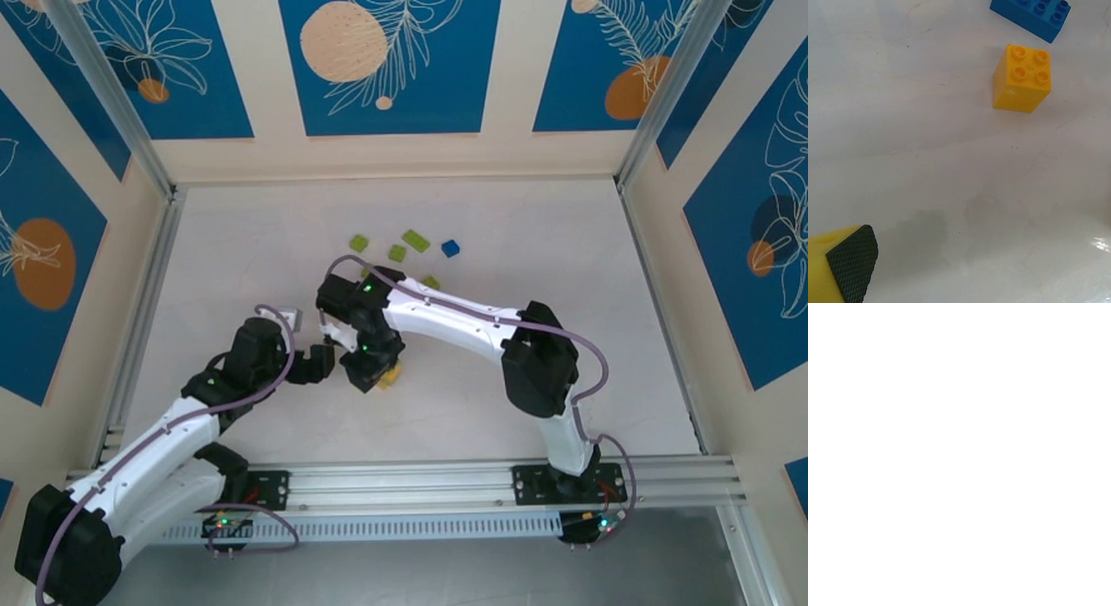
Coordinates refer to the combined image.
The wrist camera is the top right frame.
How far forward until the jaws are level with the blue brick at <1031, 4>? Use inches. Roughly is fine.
7 inches.
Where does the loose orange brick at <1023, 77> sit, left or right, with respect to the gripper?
Right.
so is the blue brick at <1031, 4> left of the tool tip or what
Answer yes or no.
No.
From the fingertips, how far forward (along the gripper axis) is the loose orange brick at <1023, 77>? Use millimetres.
105 millimetres.
